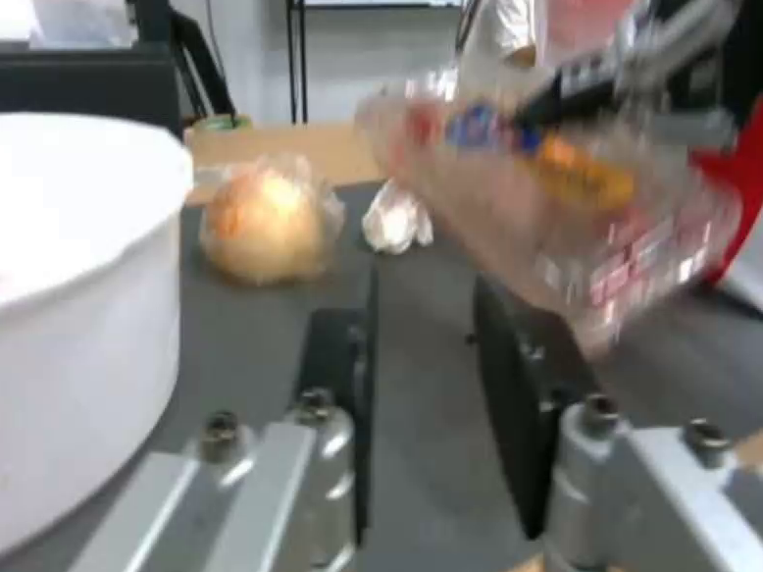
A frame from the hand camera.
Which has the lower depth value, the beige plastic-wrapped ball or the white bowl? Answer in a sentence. In the comparison between the beige plastic-wrapped ball and the white bowl, the closer to the camera is the white bowl.
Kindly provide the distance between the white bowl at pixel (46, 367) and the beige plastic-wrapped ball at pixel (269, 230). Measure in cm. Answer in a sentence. The real-world distance between the white bowl at pixel (46, 367) and the beige plastic-wrapped ball at pixel (269, 230) is approximately 18.6 cm.
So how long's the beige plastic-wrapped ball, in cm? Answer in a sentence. Based on the photo, the length of the beige plastic-wrapped ball is estimated at 9.6 cm.
